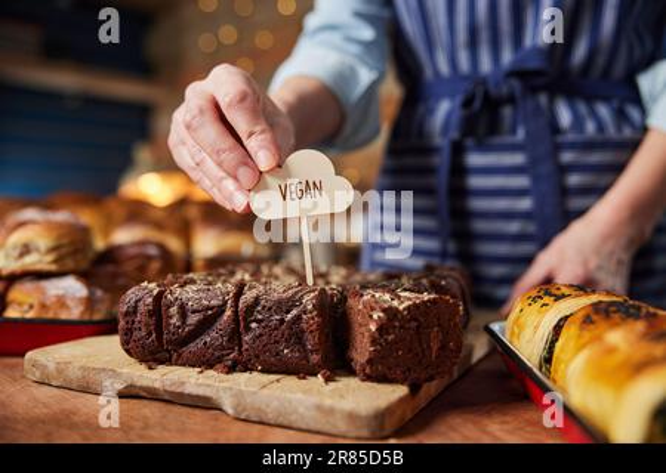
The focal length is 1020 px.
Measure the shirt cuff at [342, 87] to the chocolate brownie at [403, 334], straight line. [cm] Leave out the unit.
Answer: 35.3
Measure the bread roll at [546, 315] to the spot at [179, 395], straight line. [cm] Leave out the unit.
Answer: 22.4
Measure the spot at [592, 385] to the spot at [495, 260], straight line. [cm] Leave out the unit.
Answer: 37.1
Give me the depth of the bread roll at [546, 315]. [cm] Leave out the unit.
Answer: 61.2
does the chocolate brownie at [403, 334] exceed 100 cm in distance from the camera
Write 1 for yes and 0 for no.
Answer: 0
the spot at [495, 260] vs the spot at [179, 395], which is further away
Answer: spot at [495, 260]
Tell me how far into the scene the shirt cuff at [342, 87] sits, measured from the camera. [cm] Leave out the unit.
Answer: 89.0
